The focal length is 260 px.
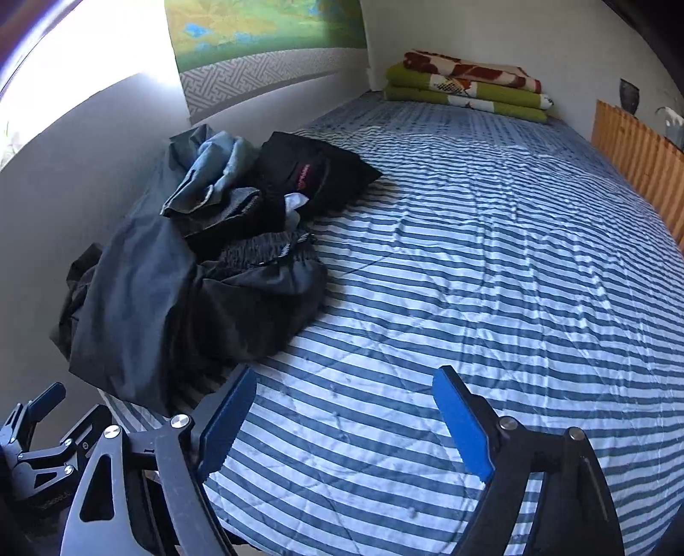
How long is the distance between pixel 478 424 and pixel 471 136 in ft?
2.94

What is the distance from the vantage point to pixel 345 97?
4.042 feet

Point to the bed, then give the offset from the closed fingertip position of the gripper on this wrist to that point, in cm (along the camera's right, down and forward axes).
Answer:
(492,257), offset (20.8, -9.5, 20.0)

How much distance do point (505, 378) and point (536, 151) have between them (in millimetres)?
796

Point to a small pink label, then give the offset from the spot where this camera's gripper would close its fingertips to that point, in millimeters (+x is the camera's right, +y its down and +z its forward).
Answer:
(303, 176), offset (-67, -239, 276)

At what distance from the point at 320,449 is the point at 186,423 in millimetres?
184

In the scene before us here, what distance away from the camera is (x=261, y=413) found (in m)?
0.25

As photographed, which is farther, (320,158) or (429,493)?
(320,158)

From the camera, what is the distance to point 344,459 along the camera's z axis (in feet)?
0.69

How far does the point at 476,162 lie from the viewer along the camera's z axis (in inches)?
20.63

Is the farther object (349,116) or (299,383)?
(349,116)

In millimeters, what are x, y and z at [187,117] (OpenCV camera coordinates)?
(-400, -466, 476)

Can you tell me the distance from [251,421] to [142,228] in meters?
0.28

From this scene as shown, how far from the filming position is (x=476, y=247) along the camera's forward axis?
345mm

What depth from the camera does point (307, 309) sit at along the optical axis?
1.031 ft

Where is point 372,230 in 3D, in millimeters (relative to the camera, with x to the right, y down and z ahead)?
(45, -107, 403)

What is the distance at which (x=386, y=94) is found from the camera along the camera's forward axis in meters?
1.16

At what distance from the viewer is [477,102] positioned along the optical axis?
93.9 centimetres

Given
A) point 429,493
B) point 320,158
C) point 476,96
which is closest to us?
point 429,493
